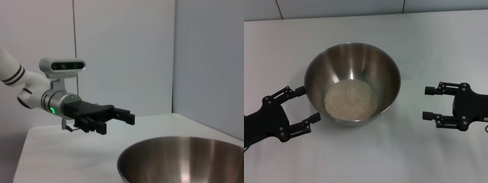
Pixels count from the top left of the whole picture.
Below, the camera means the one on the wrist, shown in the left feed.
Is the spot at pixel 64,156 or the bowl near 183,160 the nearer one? bowl near 183,160
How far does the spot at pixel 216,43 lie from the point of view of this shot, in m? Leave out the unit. 0.765
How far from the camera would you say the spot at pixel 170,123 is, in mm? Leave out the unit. 875
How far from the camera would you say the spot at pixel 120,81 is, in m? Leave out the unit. 0.931
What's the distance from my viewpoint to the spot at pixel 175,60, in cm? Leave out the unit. 99.0
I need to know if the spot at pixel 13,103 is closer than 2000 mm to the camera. yes
